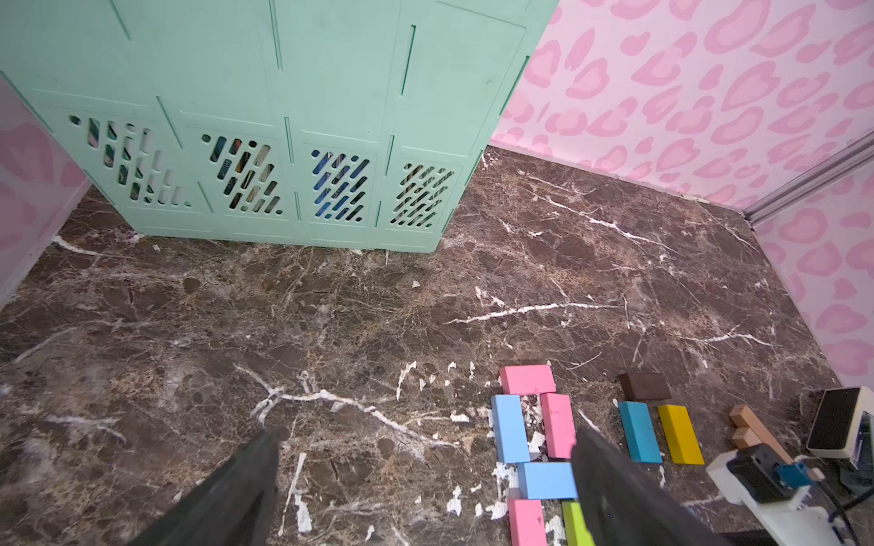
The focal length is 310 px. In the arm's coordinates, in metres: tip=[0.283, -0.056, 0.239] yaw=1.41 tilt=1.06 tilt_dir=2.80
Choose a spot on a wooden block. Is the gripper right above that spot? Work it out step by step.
Wooden block: pixel (675, 414)
Going straight down, the gripper lands at: (352, 466)
Error right in the picture ~ 0.381 m
Error up in the picture ~ 0.052 m
Picture right, in the arm's axes = (cos(yaw), sin(yaw)) = (cos(1.41), sin(1.41)) = (0.160, 0.987)
Picture up, in the arm's axes = (-sin(yaw), cos(yaw)) = (-0.987, 0.160)
Move = error right * picture right + error up * picture up = 0.381 * (0.160, 0.987) + 0.052 * (-0.987, 0.160) = (0.010, 0.384) m
New position = tip + move = (0.283, -0.056) + (0.010, 0.384) = (0.293, 0.328) m
Length of the move = sqrt(0.010**2 + 0.384**2) = 0.384 m
Lined up (within 0.02 m)? 0.384 >= 0.02, so no
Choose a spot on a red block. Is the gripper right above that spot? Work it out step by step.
Red block: pixel (523, 380)
Going straight down, the gripper lands at: (352, 466)
Error right in the picture ~ 0.178 m
Error up in the picture ~ 0.078 m
Picture right, in the arm's axes = (cos(yaw), sin(yaw)) = (cos(1.41), sin(1.41)) = (0.160, 0.987)
Picture up, in the arm's axes = (-sin(yaw), cos(yaw)) = (-0.987, 0.160)
Move = error right * picture right + error up * picture up = 0.178 * (0.160, 0.987) + 0.078 * (-0.987, 0.160) = (-0.049, 0.188) m
New position = tip + move = (0.283, -0.056) + (-0.049, 0.188) = (0.234, 0.132) m
Length of the move = sqrt((-0.049)**2 + 0.188**2) = 0.194 m
Lined up (within 0.02 m)? 0.194 >= 0.02, so no
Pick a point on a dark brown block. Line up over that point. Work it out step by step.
Dark brown block: pixel (644, 385)
Going straight down, the gripper lands at: (352, 466)
Error right in the picture ~ 0.357 m
Error up in the picture ~ 0.083 m
Picture right, in the arm's axes = (cos(yaw), sin(yaw)) = (cos(1.41), sin(1.41)) = (0.160, 0.987)
Picture up, in the arm's axes = (-sin(yaw), cos(yaw)) = (-0.987, 0.160)
Move = error right * picture right + error up * picture up = 0.357 * (0.160, 0.987) + 0.083 * (-0.987, 0.160) = (-0.025, 0.366) m
New position = tip + move = (0.283, -0.056) + (-0.025, 0.366) = (0.258, 0.310) m
Length of the move = sqrt((-0.025)**2 + 0.366**2) = 0.367 m
Lined up already (within 0.02 m)? 0.367 >= 0.02, so no
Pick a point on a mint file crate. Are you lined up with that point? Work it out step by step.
Mint file crate: pixel (302, 122)
Going straight down, the gripper lands at: (352, 466)
Error right in the picture ~ -0.079 m
Error up in the picture ~ 0.208 m
Picture right, in the arm's axes = (cos(yaw), sin(yaw)) = (cos(1.41), sin(1.41)) = (0.160, 0.987)
Picture up, in the arm's axes = (-sin(yaw), cos(yaw)) = (-0.987, 0.160)
Move = error right * picture right + error up * picture up = -0.079 * (0.160, 0.987) + 0.208 * (-0.987, 0.160) = (-0.218, -0.045) m
New position = tip + move = (0.283, -0.056) + (-0.218, -0.045) = (0.065, -0.101) m
Length of the move = sqrt((-0.218)**2 + (-0.045)**2) = 0.223 m
Lined up (within 0.02 m)? 0.223 >= 0.02, so no
